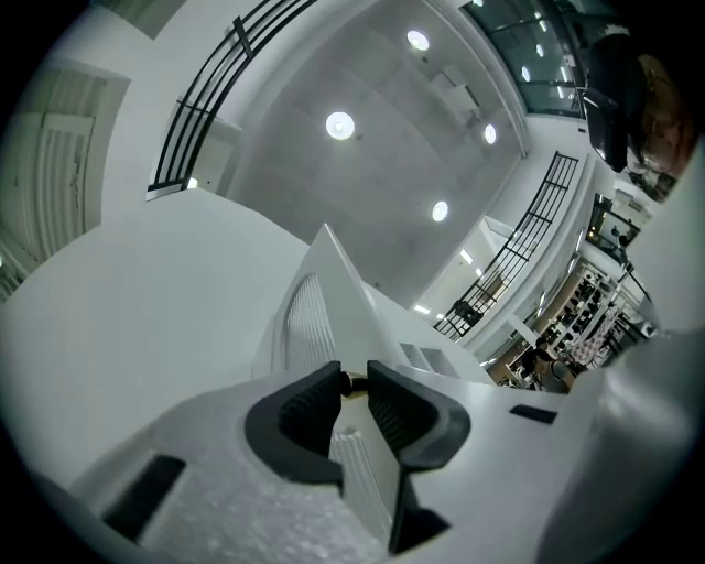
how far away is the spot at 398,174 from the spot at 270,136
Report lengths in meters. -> 3.14
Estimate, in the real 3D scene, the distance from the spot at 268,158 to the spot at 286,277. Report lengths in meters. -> 3.57
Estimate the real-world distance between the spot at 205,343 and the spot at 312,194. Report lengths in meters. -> 4.18
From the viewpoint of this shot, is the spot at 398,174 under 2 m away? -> No
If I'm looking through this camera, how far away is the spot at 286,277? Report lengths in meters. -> 1.10
